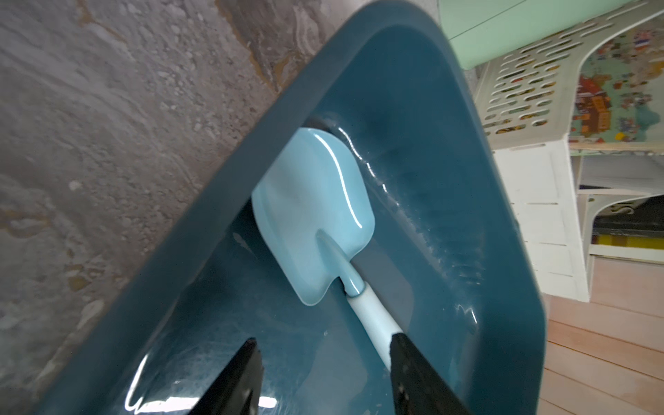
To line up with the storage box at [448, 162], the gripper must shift right.
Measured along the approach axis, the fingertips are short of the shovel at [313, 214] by 6.3 cm.
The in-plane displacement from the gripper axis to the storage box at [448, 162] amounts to 7.5 cm to the right and 4.9 cm up.
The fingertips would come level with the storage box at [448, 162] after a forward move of 7.8 cm.
